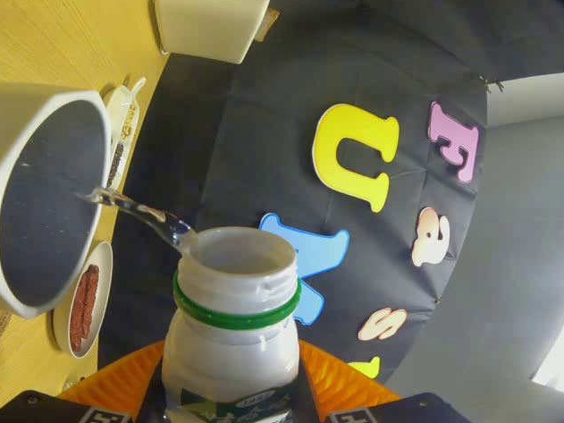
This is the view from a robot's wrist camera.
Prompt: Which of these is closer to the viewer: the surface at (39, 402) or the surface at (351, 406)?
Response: the surface at (39, 402)

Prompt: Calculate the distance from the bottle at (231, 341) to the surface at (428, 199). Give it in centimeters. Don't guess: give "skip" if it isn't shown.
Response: approx. 119.8 cm

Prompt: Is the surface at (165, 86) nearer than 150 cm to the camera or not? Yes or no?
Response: yes

